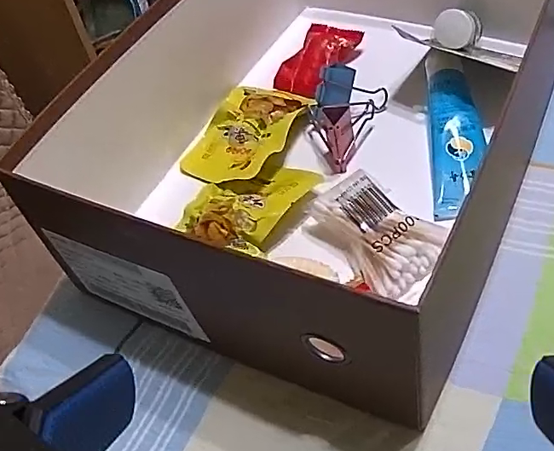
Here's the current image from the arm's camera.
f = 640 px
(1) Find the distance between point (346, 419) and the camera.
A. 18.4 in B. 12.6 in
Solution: B.
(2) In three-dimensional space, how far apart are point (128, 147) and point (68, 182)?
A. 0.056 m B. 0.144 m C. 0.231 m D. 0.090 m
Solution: A.
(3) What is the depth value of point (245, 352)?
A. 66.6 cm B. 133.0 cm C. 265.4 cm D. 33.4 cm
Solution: D.
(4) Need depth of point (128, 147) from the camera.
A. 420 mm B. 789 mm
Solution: A.
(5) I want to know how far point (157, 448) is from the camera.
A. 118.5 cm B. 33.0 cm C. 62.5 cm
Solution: B.
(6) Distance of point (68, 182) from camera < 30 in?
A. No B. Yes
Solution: B.
